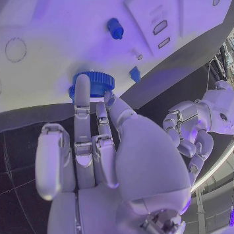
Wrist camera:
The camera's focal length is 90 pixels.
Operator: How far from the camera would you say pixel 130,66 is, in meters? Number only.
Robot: 0.166
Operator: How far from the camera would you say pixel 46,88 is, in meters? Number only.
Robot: 0.105
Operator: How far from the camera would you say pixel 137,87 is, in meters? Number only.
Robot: 0.285
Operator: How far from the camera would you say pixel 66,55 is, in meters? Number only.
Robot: 0.085
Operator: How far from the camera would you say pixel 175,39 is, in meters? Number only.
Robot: 0.122
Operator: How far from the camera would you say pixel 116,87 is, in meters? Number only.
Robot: 0.219
